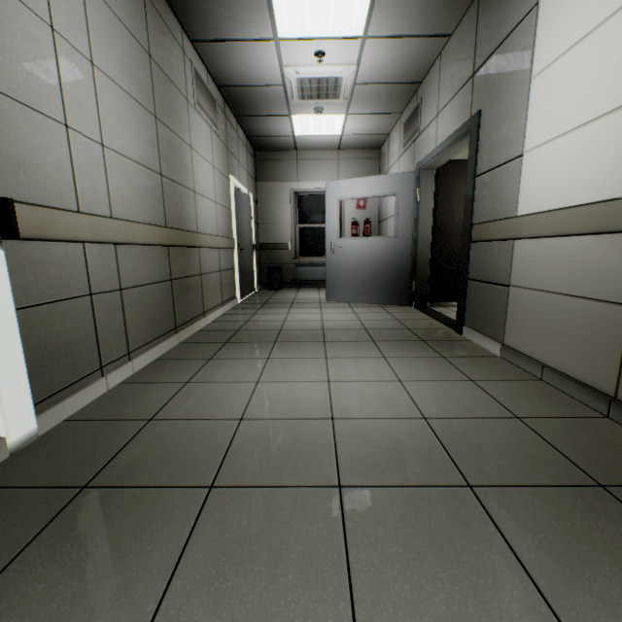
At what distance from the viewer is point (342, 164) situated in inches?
296

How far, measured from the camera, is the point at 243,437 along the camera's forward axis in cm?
153

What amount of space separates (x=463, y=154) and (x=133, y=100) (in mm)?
7406

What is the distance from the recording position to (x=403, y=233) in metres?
4.80

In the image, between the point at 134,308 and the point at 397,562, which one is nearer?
the point at 397,562

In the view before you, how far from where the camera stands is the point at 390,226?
6531 millimetres

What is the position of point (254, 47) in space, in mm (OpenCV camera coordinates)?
(-673, -3122, 3680)

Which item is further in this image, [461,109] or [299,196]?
[299,196]

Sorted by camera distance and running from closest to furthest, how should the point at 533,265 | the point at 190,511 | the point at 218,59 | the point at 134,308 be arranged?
the point at 190,511 → the point at 533,265 → the point at 134,308 → the point at 218,59

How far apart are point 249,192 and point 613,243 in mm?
6207

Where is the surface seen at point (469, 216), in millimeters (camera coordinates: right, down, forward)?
(1593, -950, 3117)

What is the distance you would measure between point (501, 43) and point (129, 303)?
12.2 ft

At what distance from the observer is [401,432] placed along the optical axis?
1558mm

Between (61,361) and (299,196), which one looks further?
(299,196)

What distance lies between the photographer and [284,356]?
274cm

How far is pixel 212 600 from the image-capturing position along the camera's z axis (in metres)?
0.82

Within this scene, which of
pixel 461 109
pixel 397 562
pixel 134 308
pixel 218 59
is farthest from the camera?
pixel 218 59

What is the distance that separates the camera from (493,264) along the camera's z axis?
2773 millimetres

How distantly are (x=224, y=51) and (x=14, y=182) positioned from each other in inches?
134

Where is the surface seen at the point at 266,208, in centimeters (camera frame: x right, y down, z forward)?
(-110, -255, 774)

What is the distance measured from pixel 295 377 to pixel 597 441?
167cm

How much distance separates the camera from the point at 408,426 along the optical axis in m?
1.62

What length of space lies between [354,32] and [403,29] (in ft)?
1.78
